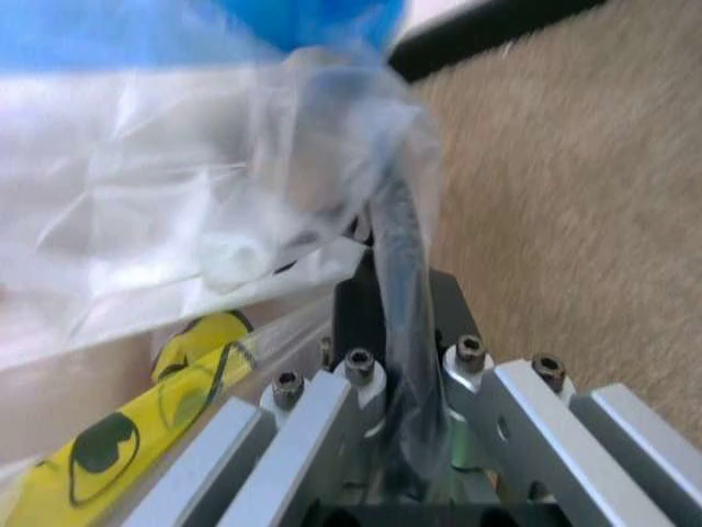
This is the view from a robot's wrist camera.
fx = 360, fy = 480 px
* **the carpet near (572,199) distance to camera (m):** 0.322
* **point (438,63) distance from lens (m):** 0.408
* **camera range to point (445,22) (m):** 0.374
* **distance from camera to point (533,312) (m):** 0.307
